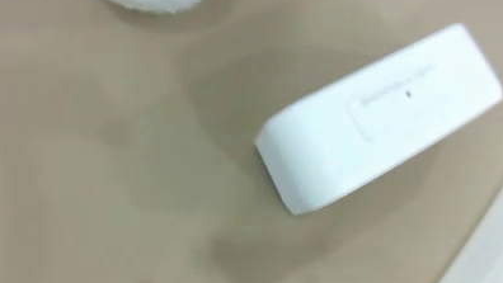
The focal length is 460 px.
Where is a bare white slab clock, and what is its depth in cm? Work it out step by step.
Position in the image: (379, 114)
Opposite edges: (353, 72), (402, 162)
Span in the image = √((402 - 353)² + (162 - 72)²) = 102 px
True span ≈ 4.8 cm
Distance from the camera = focal length × true span / span in the image = 460 × 4.8 / 102 = 21.6 cm
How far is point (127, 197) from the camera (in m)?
0.269
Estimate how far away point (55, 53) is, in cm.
27.6
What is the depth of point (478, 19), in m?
0.295
